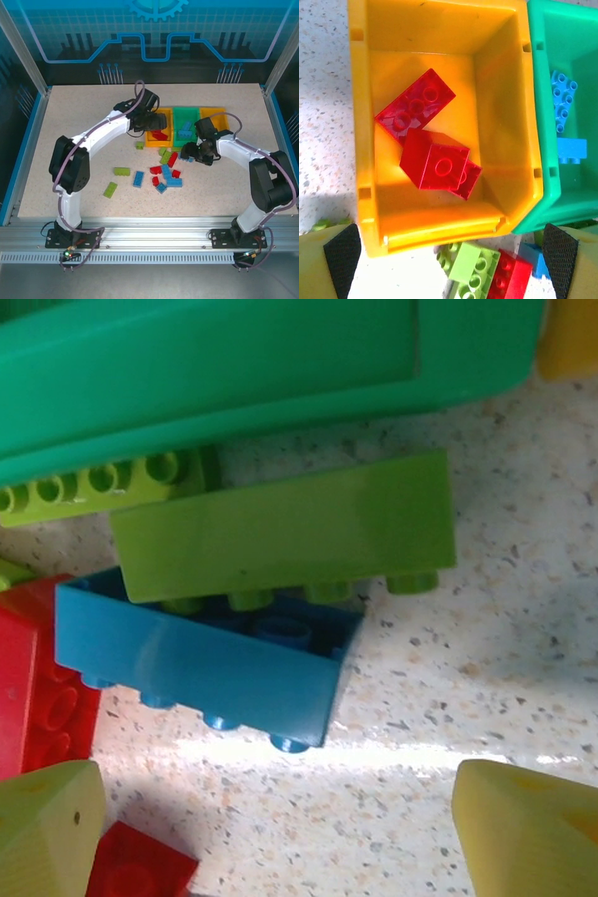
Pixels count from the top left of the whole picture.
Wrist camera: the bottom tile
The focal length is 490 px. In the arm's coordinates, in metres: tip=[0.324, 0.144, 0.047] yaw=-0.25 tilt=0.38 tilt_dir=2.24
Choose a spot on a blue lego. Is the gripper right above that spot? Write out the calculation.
Blue lego: pixel (206, 654)
Where the gripper would land: (290, 758)
Gap right in the image ≈ -0.016 m
Gap up in the image ≈ 0.023 m
Image right, in the arm's axes = (cos(yaw), sin(yaw)) = (cos(-0.25), sin(-0.25)) = (0.969, -0.247)
Image up, in the arm's axes = (-sin(yaw), cos(yaw)) = (0.247, 0.969)
Move = gap right × image right + gap up × image up = -0.016 × (0.969, -0.247) + 0.023 × (0.247, 0.969) = (-0.010, 0.026) m
Goal = tip + move = (0.324, 0.144) + (-0.010, 0.026) = (0.314, 0.170) m
Length of the move = √((-0.010)² + 0.026²) = 0.028 m
Lined up (within 0.02 m)? 0.028 ≥ 0.02, so no
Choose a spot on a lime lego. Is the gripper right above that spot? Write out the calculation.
Lime lego: pixel (286, 529)
Where the gripper would land: (290, 758)
Gap right in the image ≈ 0.001 m
Gap up in the image ≈ 0.048 m
Image right, in the arm's axes = (cos(yaw), sin(yaw)) = (cos(-0.25), sin(-0.25)) = (0.969, -0.247)
Image up, in the arm's axes = (-sin(yaw), cos(yaw)) = (0.247, 0.969)
Move = gap right × image right + gap up × image up = 0.001 × (0.969, -0.247) + 0.048 × (0.247, 0.969) = (0.013, 0.046) m
Goal = tip + move = (0.324, 0.144) + (0.013, 0.046) = (0.337, 0.190) m
Length of the move = √(0.013² + 0.046²) = 0.048 m
Lined up (within 0.02 m)? 0.048 ≥ 0.02, so no
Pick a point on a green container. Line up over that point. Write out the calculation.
Green container: pixel (181, 374)
Where the gripper would land: (290, 758)
Gap right in the image ≈ -0.013 m
Gap up in the image ≈ 0.073 m
Image right, in the arm's axes = (cos(yaw), sin(yaw)) = (cos(-0.25), sin(-0.25)) = (0.969, -0.247)
Image up, in the arm's axes = (-sin(yaw), cos(yaw)) = (0.247, 0.969)
Move = gap right × image right + gap up × image up = -0.013 × (0.969, -0.247) + 0.073 × (0.247, 0.969) = (0.005, 0.074) m
Goal = tip + move = (0.324, 0.144) + (0.005, 0.074) = (0.329, 0.218) m
Length of the move = √(0.005² + 0.074²) = 0.074 m
Lined up before the move (within 0.02 m)? 0.074 ≥ 0.02, so no
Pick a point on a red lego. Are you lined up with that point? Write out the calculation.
Red lego: pixel (19, 685)
Where the gripper would land: (290, 758)
Gap right in the image ≈ -0.066 m
Gap up in the image ≈ 0.010 m
Image right, in the arm's axes = (cos(yaw), sin(yaw)) = (cos(-0.25), sin(-0.25)) = (0.969, -0.247)
Image up, in the arm's axes = (-sin(yaw), cos(yaw)) = (0.247, 0.969)
Move = gap right × image right + gap up × image up = -0.066 × (0.969, -0.247) + 0.010 × (0.247, 0.969) = (-0.061, 0.026) m
Goal = tip + move = (0.324, 0.144) + (-0.061, 0.026) = (0.263, 0.170) m
Length of the move = √((-0.061)² + 0.026²) = 0.066 m
Lined up (within 0.02 m)? 0.066 ≥ 0.02, so no
